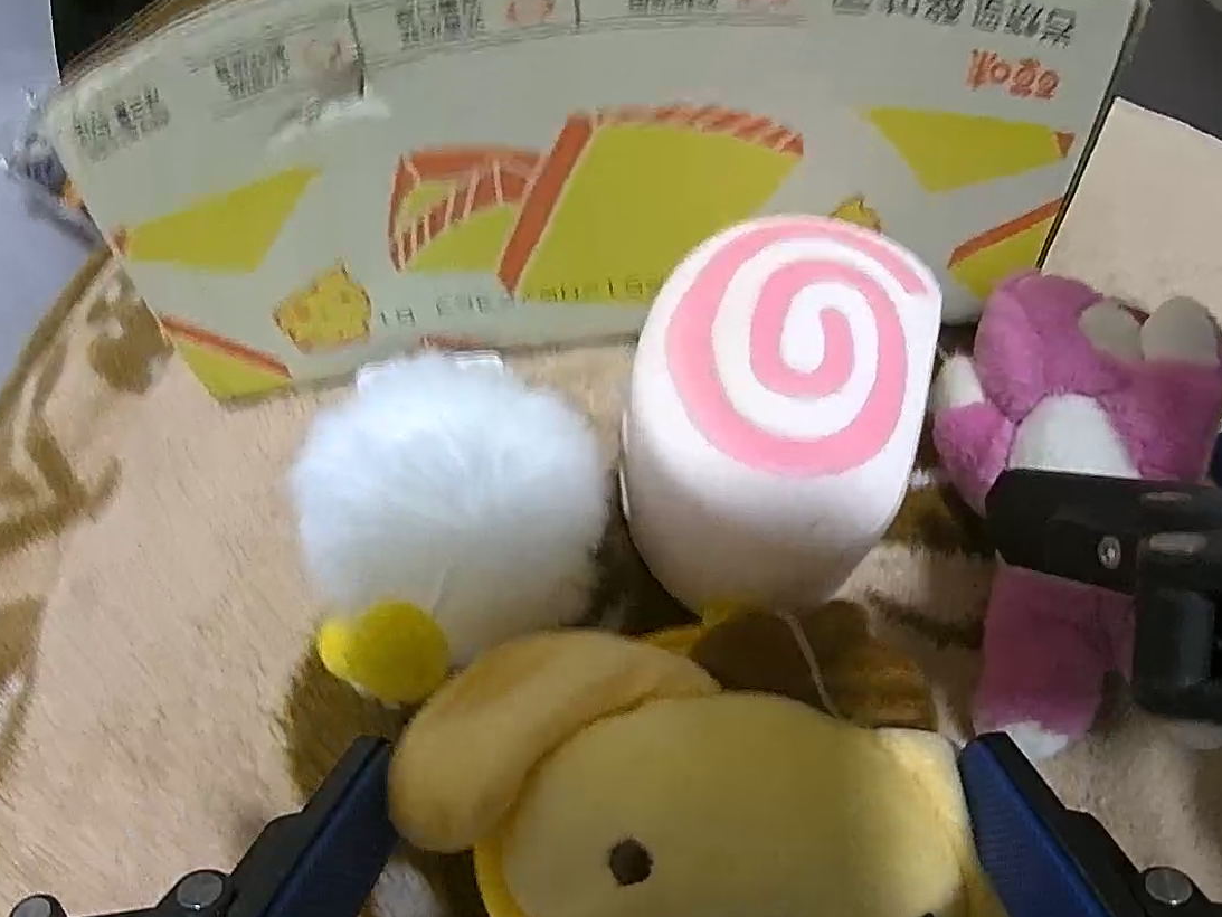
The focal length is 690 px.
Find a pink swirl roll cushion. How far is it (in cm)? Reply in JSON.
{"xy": [788, 344], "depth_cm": 11.8}
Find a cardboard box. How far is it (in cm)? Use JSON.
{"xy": [471, 113], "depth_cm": 11.2}
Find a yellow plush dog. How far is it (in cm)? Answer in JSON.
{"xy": [694, 860], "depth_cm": 9.1}
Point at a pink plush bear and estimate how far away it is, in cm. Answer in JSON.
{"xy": [1073, 380], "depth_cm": 13.4}
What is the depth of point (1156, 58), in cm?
85.2
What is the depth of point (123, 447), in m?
0.18
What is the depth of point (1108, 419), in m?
0.12
